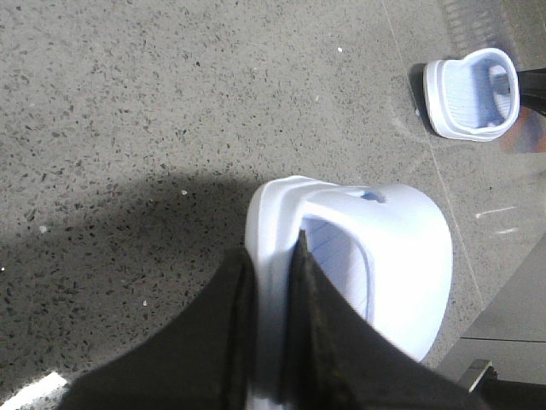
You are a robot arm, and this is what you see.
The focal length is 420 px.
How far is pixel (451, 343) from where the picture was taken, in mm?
376
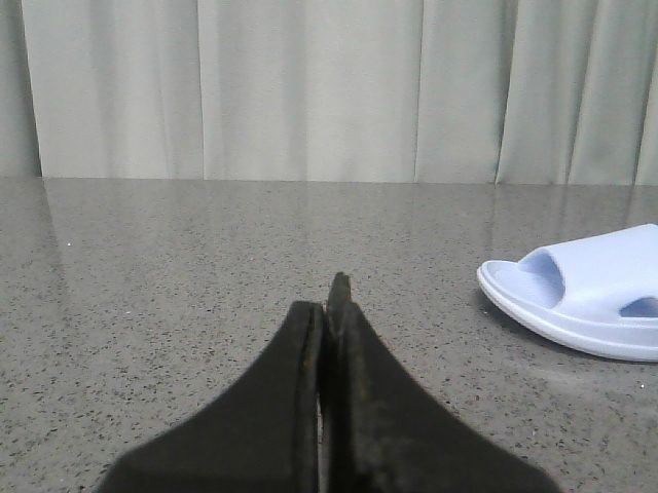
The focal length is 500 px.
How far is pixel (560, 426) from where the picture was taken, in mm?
249
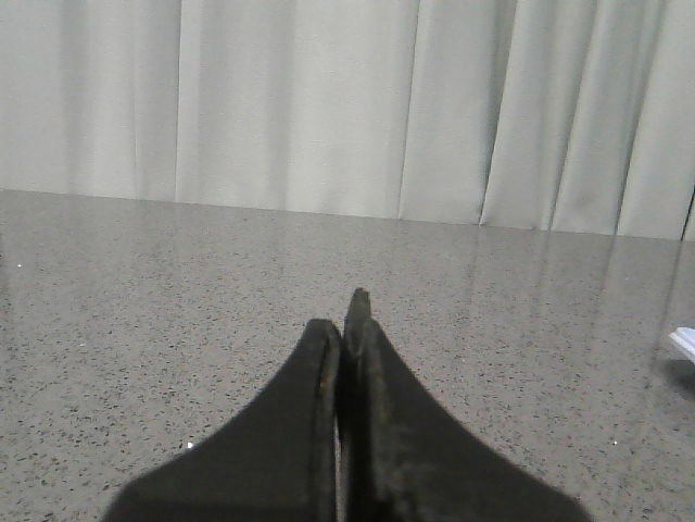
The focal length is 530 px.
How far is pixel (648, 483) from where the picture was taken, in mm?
262
